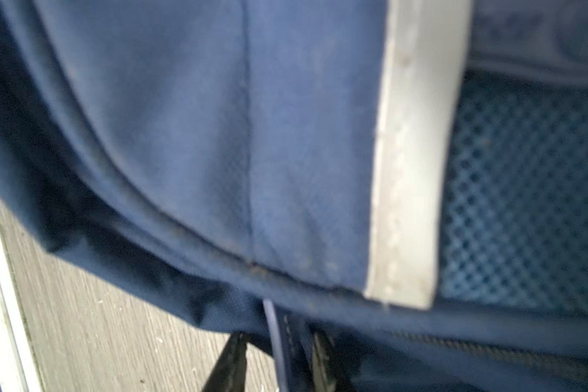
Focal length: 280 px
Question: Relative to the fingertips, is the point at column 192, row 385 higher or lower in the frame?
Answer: lower

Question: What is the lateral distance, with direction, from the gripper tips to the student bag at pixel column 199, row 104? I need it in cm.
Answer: left 1.4 centimeters

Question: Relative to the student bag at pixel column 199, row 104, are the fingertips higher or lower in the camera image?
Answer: lower

